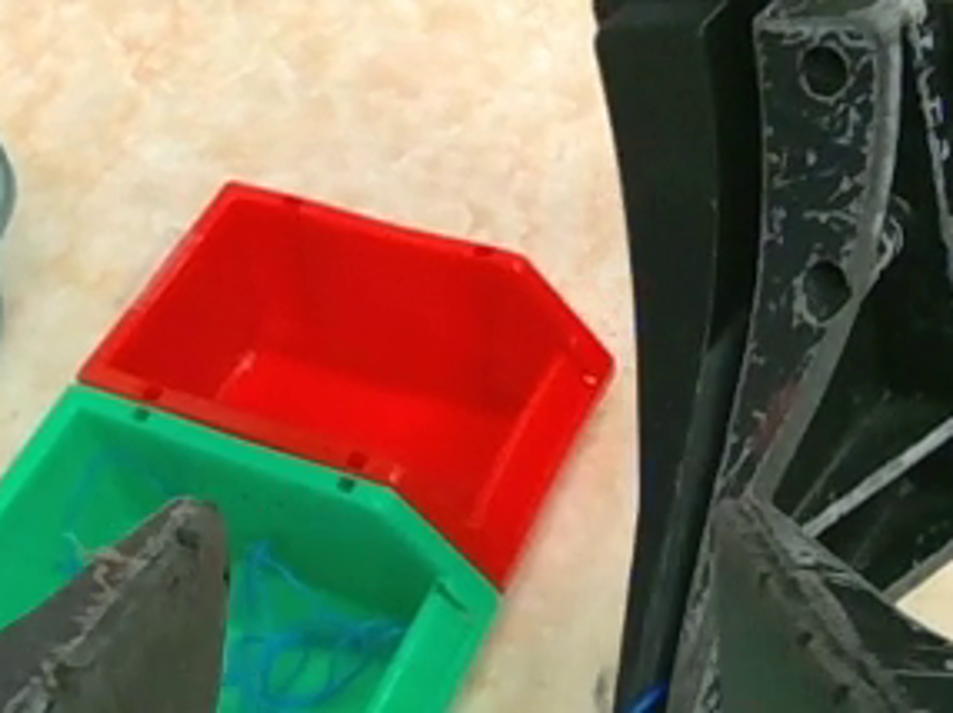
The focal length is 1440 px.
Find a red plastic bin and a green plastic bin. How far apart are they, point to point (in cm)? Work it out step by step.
Red plastic bin: at (368, 344), depth ~ 64.2 cm
Green plastic bin: at (351, 571), depth ~ 55.1 cm
Difference in the image plane ~ 8.7 cm
Depth difference = 64.2 - 55.1 = 9.1 cm
Total distance = sqrt(difference in the image plane**2 + depth difference**2) = sqrt(8.7**2 + 9.1**2) = 12.6 cm
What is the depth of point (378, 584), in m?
0.549
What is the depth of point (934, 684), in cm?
9.4
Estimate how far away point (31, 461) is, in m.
0.538
